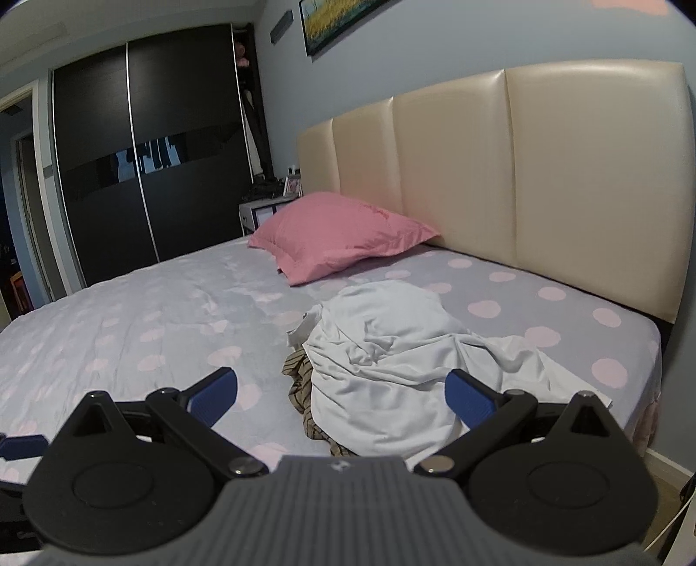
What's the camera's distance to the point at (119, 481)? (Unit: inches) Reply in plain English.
Close to 1.7 in.
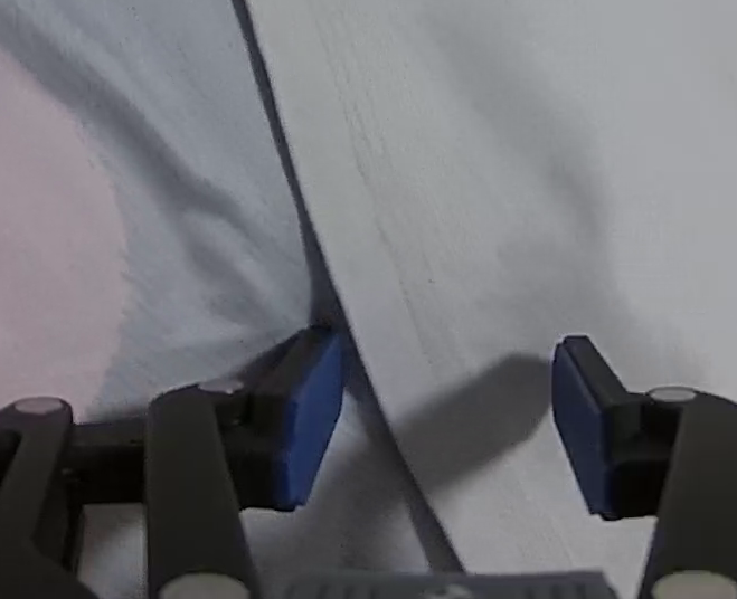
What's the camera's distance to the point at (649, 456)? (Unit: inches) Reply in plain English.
Close to 3.8 in.
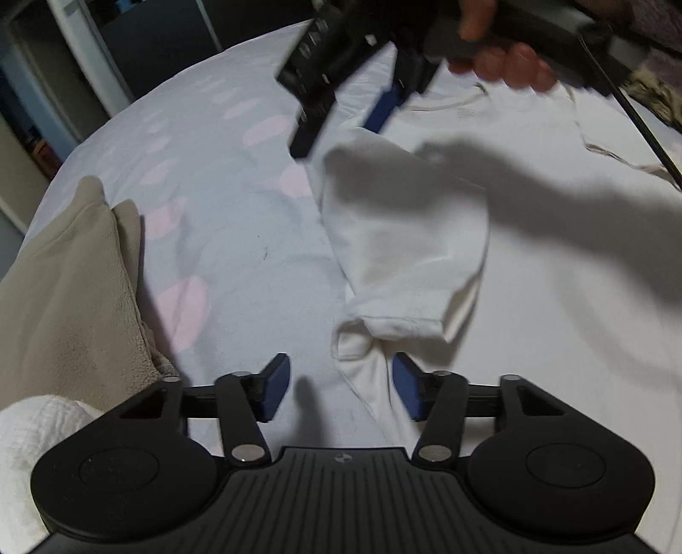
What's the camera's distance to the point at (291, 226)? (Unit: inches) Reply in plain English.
Close to 10.2 in.
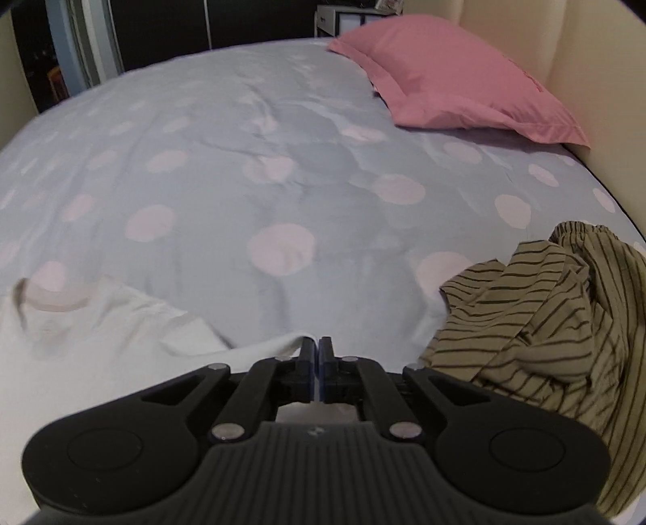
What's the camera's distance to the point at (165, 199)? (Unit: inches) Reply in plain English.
Close to 14.7 in.
